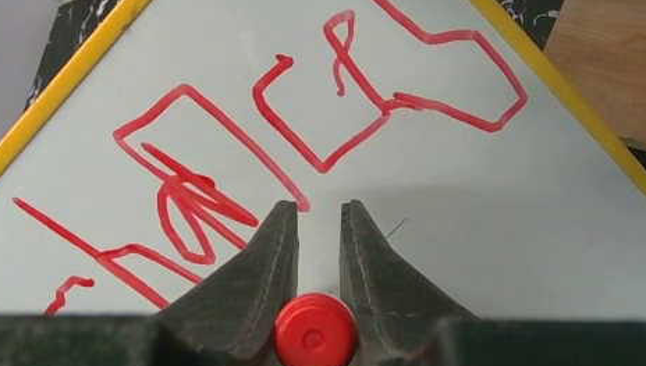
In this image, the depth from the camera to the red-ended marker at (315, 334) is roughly 9.2 cm.
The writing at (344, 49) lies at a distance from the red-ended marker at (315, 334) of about 10.0 cm.
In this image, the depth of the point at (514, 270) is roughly 21.0 cm.
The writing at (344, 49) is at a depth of 17.2 cm.
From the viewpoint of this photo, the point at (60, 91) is 16.2 cm away.
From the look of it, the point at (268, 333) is 8.1 cm from the camera.
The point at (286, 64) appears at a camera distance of 17.1 cm.
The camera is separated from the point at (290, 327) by 9.1 cm.
